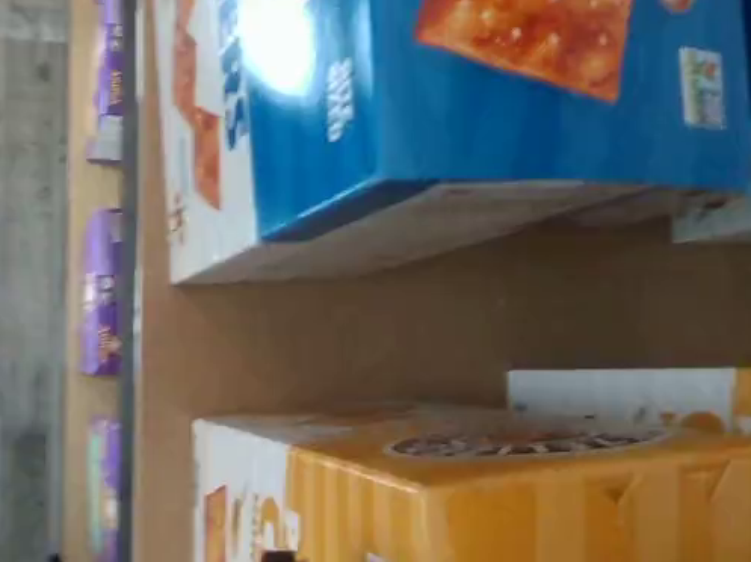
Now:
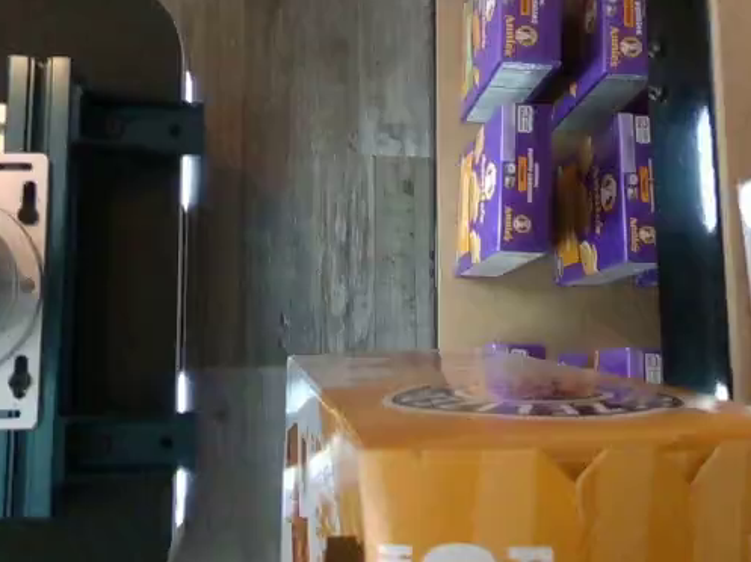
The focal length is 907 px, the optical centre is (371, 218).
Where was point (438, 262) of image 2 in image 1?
[69, 146]
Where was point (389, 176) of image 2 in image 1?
[22, 60]
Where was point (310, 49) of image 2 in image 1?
out of view
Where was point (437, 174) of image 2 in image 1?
[70, 56]
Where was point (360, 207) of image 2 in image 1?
out of view
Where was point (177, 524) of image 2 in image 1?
out of view
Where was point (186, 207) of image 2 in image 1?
out of view
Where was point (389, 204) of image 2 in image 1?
[21, 90]
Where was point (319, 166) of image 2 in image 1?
out of view
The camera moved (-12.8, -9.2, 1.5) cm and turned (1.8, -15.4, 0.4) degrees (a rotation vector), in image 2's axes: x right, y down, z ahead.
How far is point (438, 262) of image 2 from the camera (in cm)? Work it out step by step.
Same point in image 1: (69, 146)
Lens distortion: small
With the camera's turn undone = (69, 146) rotated by (-1.8, 15.4, -0.4) degrees = (323, 179)
Shift in x = 323 - 438 = -115 px
Pixels from centre = 323 - 371 = -48 px
Depth = (focal length * move right - pixels from centre * move ahead) / shift = (907 * (-12.8) - (-48) * 1.5) / (-115) = (-11609.6 - (-72)) / (-115) = -11537.6 / (-115) = 100.3 cm
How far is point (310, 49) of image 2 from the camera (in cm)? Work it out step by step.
Same point in image 1: out of view, so can't triangulate
Depth ≈ 111.1 cm
